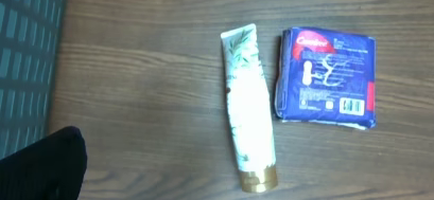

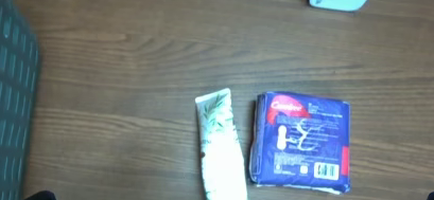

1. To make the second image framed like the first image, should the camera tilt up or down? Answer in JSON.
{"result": "down"}
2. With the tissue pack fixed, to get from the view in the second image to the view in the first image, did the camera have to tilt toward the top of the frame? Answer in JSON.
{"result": "no"}
